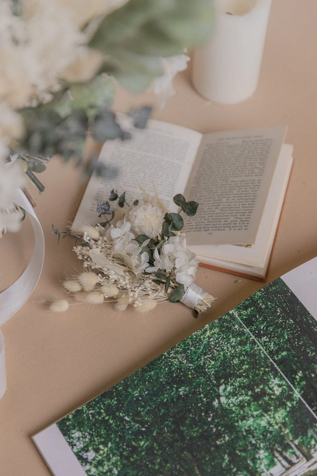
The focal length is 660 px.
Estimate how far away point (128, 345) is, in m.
0.655
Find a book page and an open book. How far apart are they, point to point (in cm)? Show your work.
Book page: pixel (143, 165), depth ≈ 75.2 cm
Open book: pixel (208, 181), depth ≈ 72.8 cm
Gap in the image plane ≈ 7.4 cm
Depth gap = 75.2 − 72.8 = 2.4 cm
Total distance = √(gap in the image plane² + depth gap²) = √(7.4² + 2.4²) = 7.8 cm
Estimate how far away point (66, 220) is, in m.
0.727
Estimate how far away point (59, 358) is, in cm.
64.9
